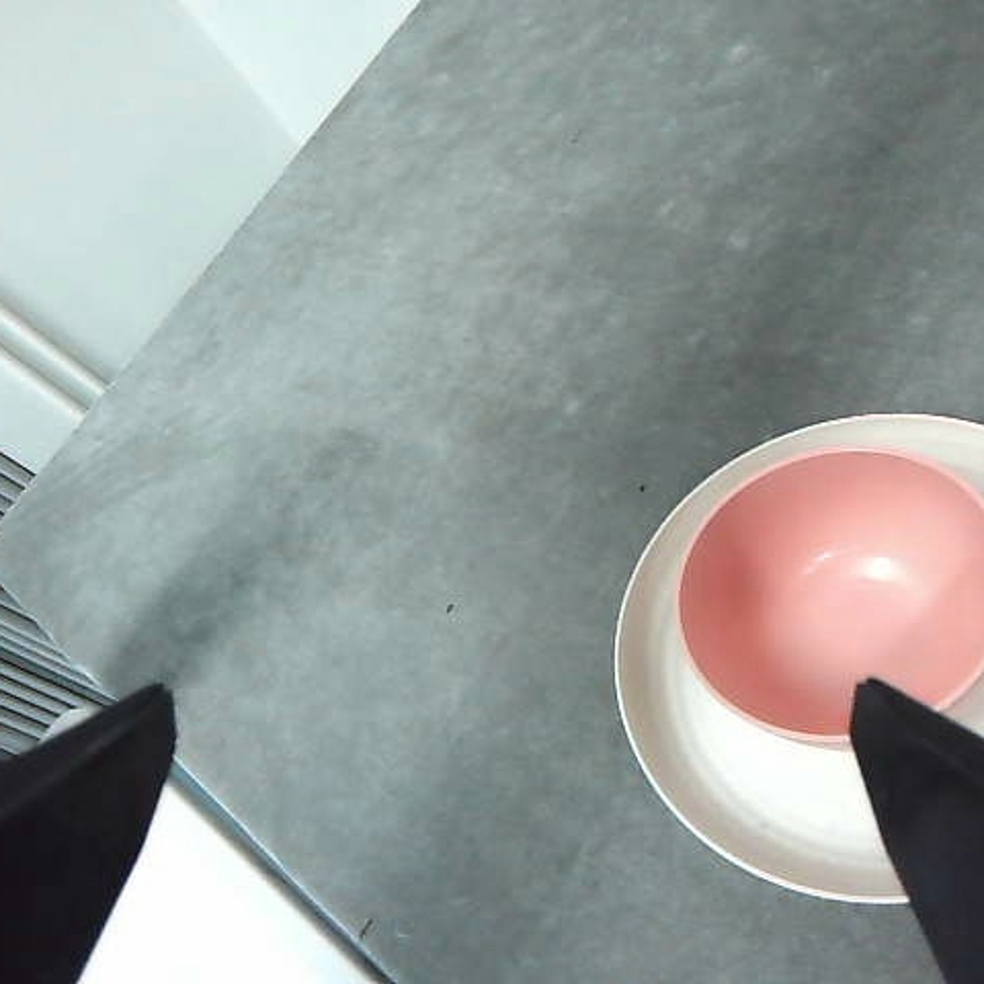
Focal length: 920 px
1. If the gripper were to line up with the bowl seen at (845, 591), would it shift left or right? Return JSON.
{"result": "right"}
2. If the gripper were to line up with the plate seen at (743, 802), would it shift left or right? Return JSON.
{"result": "right"}
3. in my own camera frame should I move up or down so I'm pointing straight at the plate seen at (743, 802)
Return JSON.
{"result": "down"}
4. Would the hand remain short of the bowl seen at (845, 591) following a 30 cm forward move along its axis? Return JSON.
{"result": false}
